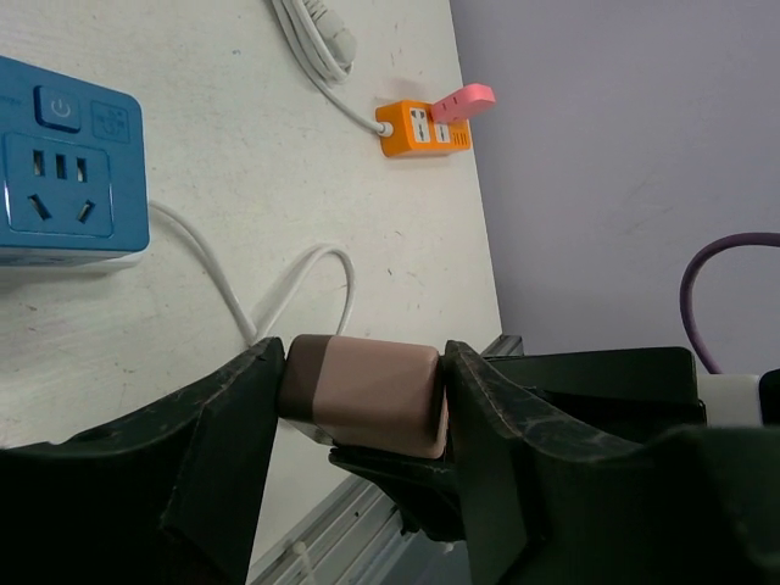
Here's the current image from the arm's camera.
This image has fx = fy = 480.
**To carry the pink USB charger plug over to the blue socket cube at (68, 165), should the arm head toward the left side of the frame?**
Yes.

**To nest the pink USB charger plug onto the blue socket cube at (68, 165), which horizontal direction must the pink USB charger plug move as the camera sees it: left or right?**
Left.

